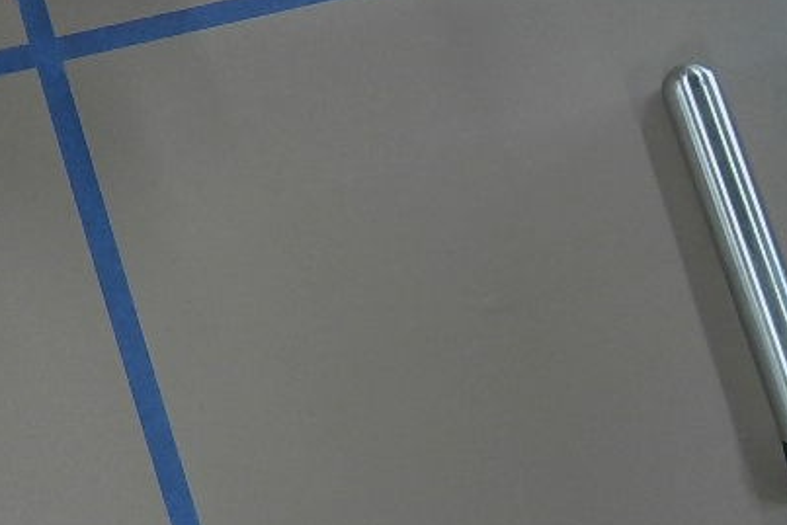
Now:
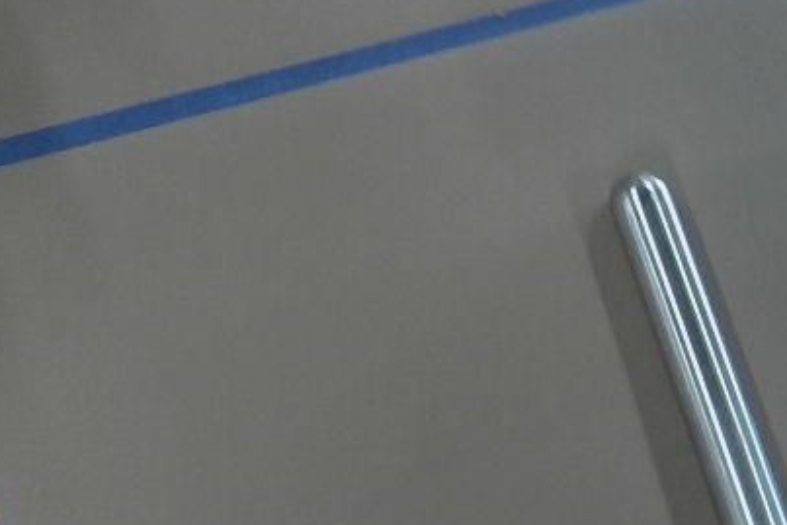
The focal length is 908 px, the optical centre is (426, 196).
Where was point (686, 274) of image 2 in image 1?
[728, 147]
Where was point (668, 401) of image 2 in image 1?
[709, 260]
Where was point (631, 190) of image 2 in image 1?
[682, 77]
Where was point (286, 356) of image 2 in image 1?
[391, 213]
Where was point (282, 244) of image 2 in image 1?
[385, 118]
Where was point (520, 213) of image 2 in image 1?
[585, 98]
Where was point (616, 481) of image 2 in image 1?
[666, 326]
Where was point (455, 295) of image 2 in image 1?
[532, 166]
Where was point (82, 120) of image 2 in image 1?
[213, 3]
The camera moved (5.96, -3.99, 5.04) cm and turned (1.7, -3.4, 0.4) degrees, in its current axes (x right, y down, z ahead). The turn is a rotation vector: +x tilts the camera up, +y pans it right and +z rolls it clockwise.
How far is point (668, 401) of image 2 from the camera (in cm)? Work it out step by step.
Match in image 1: (709, 260)
Lens distortion: small
Corrected for the turn = (709, 260) rotated by (-1.7, 3.4, -0.4) degrees = (771, 287)
Shift in y = 287 - 401 = -114 px
Pixels from centre = 287 - 196 = 91 px
Depth = (focal length × move down - pixels from centre × move ahead) / shift = (908 × (-3.99) - 91 × 5.04) / (-114) = (-3622.92 - 458.64) / (-114) = -4081.56 / (-114) = 35.8 cm
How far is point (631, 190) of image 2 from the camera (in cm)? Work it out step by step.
Match in image 1: (682, 77)
Lens distortion: small
Corrected for the turn = (682, 77) rotated by (-1.7, 3.4, -0.4) degrees = (739, 100)
Shift in x = 739 - 631 = 108 px
Pixels from centre = 739 - 426 = 313 px
Depth = (focal length × move right - pixels from centre × move ahead) / shift = (908 × 5.96 - 313 × 5.04) / 108 = (5411.68 - 1577.52) / 108 = 3834.16 / 108 = 35.5 cm
